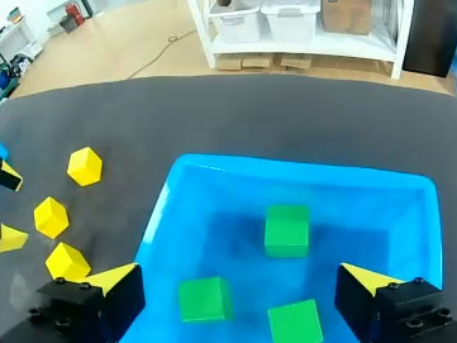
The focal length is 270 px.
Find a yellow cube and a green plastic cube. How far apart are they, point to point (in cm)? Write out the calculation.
Yellow cube: pixel (84, 170), depth ≈ 25.9 cm
Green plastic cube: pixel (286, 220), depth ≈ 18.0 cm
Difference across the image ≈ 21.3 cm
Depth difference = 25.9 - 18.0 = 7.9 cm
Distance = √(difference across the image² + depth difference²) = √(21.3² + 7.9²) = 22.7 cm
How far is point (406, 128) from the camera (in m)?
0.246
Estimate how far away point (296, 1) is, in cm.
115.8
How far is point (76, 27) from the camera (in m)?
3.083
